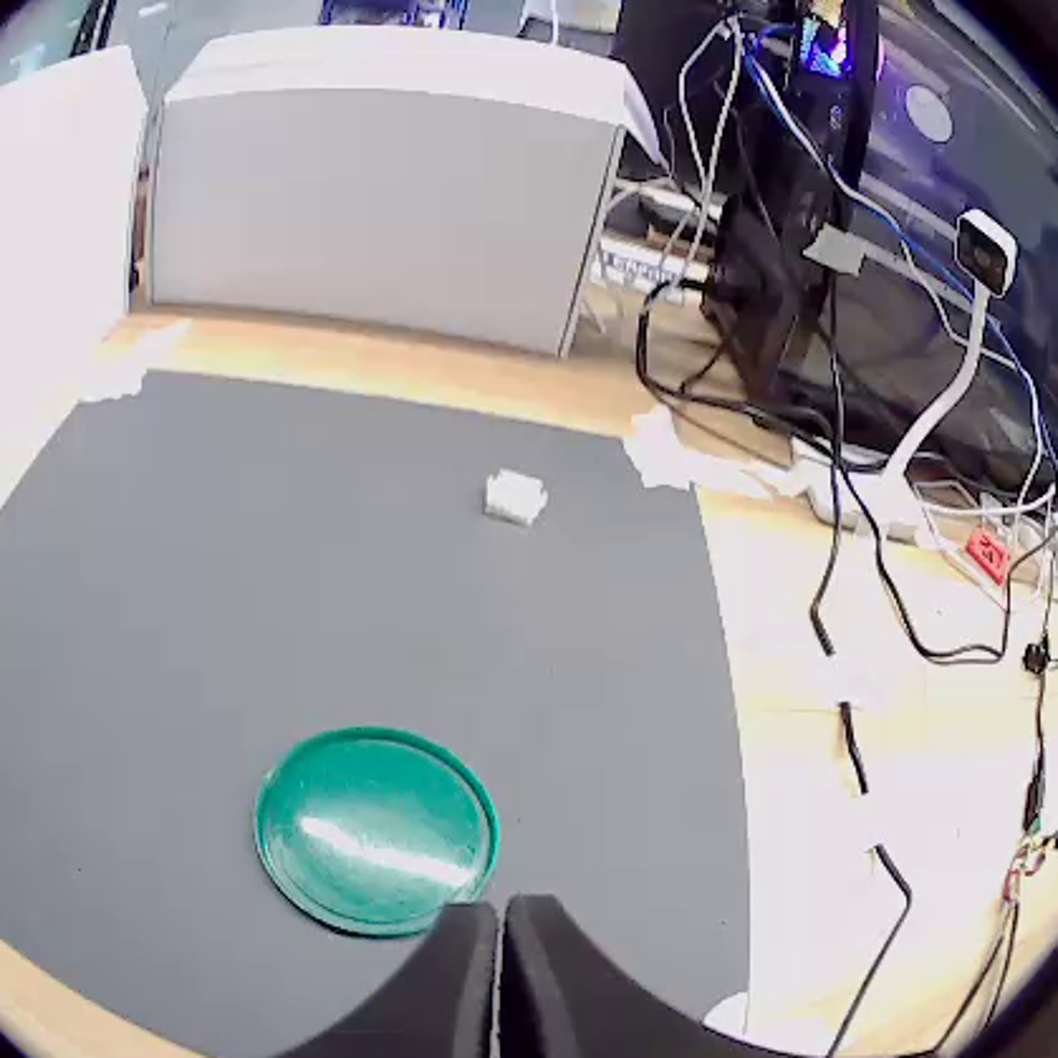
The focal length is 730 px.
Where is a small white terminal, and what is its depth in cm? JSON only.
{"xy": [511, 498], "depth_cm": 36.3}
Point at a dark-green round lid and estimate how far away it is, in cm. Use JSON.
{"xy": [377, 832], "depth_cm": 22.5}
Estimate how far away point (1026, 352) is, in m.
0.426
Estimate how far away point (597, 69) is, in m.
0.379
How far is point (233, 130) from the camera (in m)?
0.381
